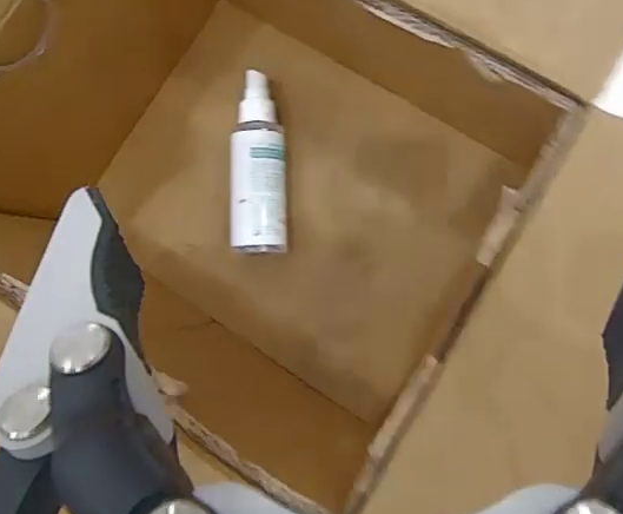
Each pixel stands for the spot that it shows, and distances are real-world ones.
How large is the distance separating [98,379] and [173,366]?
0.27 meters

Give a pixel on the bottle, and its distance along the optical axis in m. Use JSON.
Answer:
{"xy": [260, 167], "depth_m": 0.406}

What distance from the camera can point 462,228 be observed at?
0.41m

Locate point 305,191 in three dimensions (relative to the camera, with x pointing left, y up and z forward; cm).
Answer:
(0.7, 4.6, 43.6)

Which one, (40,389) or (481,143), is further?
(481,143)

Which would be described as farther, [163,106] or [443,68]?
[163,106]

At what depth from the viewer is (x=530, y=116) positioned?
295 millimetres

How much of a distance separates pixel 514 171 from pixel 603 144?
158 mm

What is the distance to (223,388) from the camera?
357 mm

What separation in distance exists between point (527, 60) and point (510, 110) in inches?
2.11

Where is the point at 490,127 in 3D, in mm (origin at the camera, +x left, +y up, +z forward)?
(-114, 80, 361)

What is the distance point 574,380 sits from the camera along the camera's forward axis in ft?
0.79

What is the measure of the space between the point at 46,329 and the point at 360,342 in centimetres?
33.9

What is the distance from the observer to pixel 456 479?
26.3 centimetres

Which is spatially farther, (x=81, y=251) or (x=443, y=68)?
(x=443, y=68)

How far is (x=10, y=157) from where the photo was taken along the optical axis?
0.39m

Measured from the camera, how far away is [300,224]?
437 millimetres

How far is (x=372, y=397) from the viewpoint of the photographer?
0.42m
